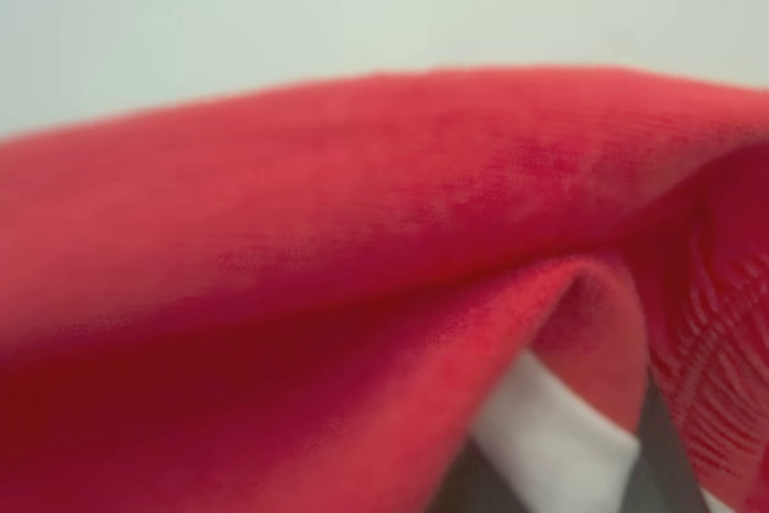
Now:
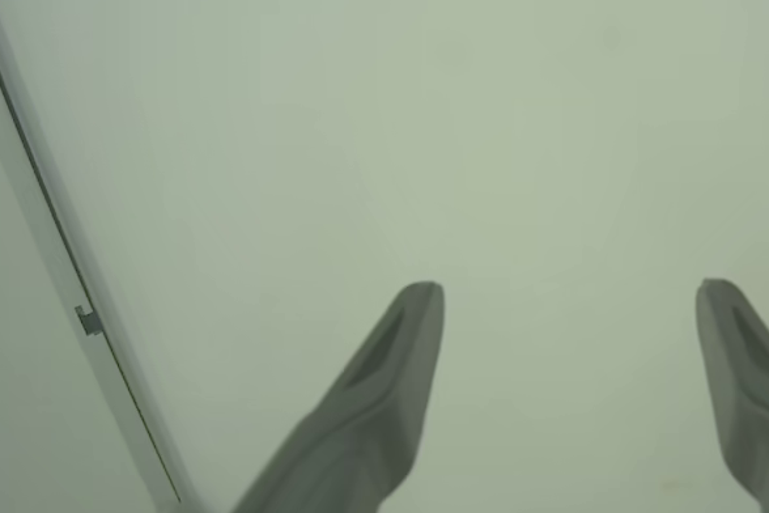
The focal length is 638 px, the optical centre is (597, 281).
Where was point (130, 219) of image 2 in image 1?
out of view
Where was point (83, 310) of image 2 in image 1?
out of view
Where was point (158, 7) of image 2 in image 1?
out of view
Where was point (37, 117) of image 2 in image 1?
out of view
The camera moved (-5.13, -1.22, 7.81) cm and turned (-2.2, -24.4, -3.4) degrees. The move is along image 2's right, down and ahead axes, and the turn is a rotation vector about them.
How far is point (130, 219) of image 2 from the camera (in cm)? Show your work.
Same point in image 1: out of view, so can't triangulate
Depth by eye ≈ 70.1 cm
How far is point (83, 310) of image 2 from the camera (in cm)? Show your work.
Same point in image 1: out of view, so can't triangulate
Depth by eye ≈ 73.5 cm
